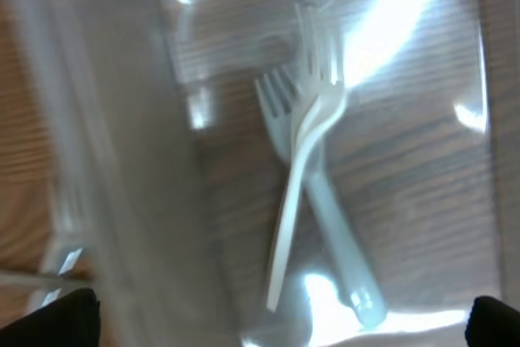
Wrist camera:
> gap between jaw tips and the metal fork located at (278, 88), in inches? Reply in plain English.
I'd put it at 5.5 inches.
